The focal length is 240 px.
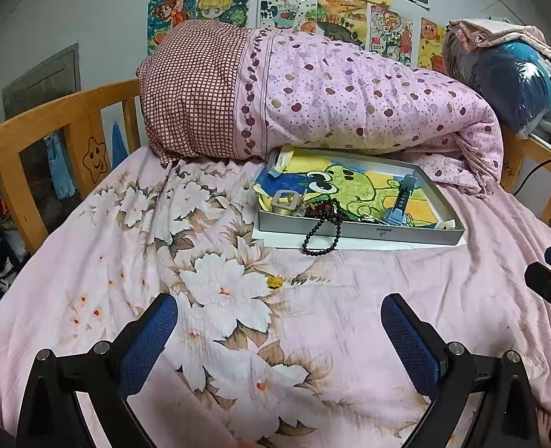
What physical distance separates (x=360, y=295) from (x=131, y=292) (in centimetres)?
26.3

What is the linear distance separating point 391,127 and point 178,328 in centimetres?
49.7

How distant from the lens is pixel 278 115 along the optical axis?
1.426ft

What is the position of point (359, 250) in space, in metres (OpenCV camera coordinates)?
(0.118, 0.038, 0.325)

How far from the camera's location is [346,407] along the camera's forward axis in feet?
0.474

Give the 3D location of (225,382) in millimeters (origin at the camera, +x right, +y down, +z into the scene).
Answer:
(-43, 135, 172)

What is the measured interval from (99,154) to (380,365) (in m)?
0.615

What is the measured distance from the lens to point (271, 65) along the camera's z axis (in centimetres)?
44.1

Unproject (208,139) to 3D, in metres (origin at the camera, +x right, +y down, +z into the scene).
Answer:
(-0.143, -0.179, 0.481)

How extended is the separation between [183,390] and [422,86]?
653 millimetres

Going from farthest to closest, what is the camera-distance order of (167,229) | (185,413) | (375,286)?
(167,229)
(375,286)
(185,413)

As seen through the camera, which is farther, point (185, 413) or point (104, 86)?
point (104, 86)

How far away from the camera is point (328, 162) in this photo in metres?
0.523

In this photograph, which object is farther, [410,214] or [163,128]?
[163,128]

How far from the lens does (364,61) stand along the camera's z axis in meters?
0.462

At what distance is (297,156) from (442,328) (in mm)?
432

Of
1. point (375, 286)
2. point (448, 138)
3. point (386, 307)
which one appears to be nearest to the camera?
point (386, 307)

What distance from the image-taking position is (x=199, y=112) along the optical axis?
445mm

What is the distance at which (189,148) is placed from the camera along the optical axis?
1.632 feet

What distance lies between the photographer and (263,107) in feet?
1.402

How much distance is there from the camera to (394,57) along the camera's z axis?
0.936 metres

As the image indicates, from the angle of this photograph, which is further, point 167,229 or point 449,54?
point 449,54

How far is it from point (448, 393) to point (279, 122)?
1.557 ft
